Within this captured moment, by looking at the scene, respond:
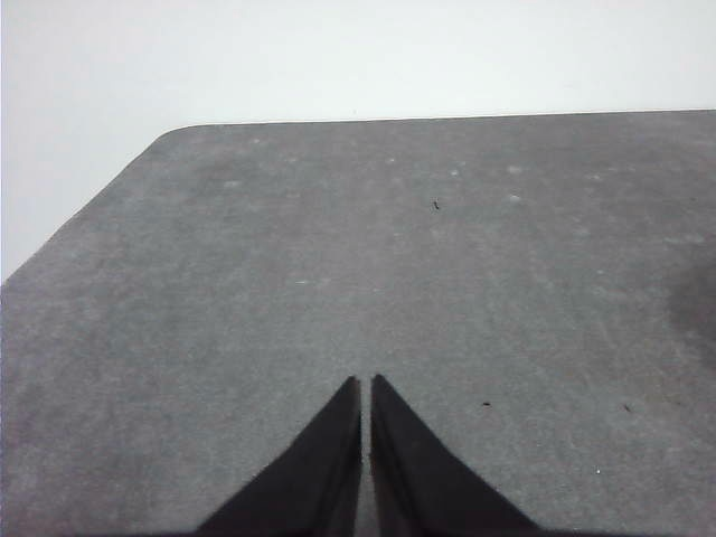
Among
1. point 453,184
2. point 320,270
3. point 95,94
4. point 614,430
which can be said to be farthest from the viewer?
point 95,94

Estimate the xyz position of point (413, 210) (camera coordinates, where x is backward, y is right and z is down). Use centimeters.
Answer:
(-47.0, 4.4, -5.4)

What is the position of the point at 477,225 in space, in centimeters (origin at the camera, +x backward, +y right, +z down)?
(-44.3, 9.7, -3.8)

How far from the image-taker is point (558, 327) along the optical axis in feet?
1.063

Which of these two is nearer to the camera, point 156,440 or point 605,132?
point 156,440

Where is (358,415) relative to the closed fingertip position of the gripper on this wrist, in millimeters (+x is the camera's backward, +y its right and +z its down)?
(19, -3, 0)

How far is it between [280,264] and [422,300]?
0.118 meters

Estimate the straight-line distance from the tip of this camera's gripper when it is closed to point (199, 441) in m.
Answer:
0.168

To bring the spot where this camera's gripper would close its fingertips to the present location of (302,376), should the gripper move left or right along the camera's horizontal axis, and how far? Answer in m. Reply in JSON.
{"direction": "left", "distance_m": 0.038}

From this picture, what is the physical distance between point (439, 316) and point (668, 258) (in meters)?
0.192

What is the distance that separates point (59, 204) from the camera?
751 mm

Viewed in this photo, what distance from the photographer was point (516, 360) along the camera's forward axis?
0.299m

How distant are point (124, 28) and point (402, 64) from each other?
351 mm

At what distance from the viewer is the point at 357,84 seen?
680 millimetres

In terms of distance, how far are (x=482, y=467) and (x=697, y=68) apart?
69.6cm

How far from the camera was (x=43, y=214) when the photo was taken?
2.485 feet

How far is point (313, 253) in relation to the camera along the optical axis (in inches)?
16.17

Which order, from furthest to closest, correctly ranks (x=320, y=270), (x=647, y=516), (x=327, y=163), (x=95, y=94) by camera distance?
(x=95, y=94) → (x=327, y=163) → (x=320, y=270) → (x=647, y=516)

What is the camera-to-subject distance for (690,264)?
1.249 ft

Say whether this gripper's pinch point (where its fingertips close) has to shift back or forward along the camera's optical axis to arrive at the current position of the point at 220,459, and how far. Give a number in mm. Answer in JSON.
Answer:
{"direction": "forward", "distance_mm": 124}

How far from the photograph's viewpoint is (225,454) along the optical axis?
0.249m

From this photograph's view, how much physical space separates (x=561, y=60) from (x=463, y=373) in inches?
21.44

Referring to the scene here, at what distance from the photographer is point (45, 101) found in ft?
2.221

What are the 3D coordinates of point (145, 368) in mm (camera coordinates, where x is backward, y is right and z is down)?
(-302, -130, 59)

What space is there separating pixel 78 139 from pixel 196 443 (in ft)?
1.995

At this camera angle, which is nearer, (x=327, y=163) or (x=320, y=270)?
(x=320, y=270)

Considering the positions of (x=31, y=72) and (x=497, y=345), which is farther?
(x=31, y=72)
